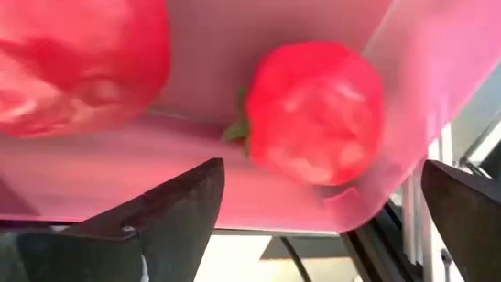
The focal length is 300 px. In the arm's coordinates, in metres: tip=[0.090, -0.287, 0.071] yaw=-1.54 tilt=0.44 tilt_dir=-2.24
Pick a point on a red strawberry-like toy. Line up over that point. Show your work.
Red strawberry-like toy: pixel (313, 113)
Going straight down, the gripper lands at: (291, 133)
Error right in the picture ≈ 0.010 m
Error up in the picture ≈ 0.008 m
Picture right, in the arm's axes = (cos(yaw), sin(yaw)) = (cos(-1.54), sin(-1.54)) = (0.031, -1.000)
Picture up, in the arm's axes = (-sin(yaw), cos(yaw)) = (1.000, 0.031)
Move = error right · picture right + error up · picture up = 0.010 · (0.031, -1.000) + 0.008 · (1.000, 0.031) = (0.008, -0.010) m
Goal = tip + move = (0.090, -0.287) + (0.008, -0.010) = (0.098, -0.297) m
Length of the move = √(0.008² + (-0.010)²) = 0.013 m
Already lined up (within 0.02 m)? 0.013 < 0.02, so yes
